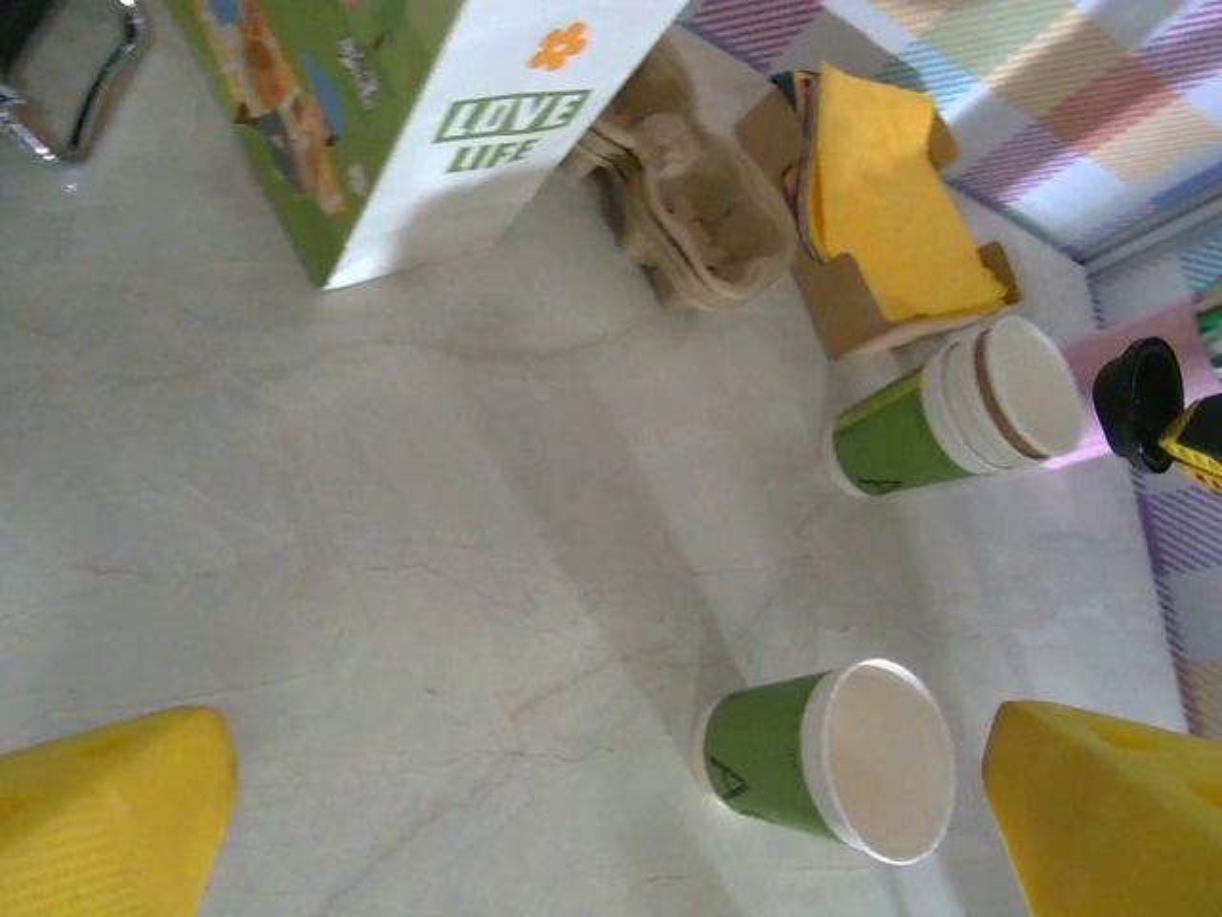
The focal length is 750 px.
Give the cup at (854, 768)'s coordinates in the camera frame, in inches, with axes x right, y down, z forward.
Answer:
(5.0, 6.1, 14.8)
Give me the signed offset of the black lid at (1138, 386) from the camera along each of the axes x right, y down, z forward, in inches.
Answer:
(14.5, -2.0, 20.0)
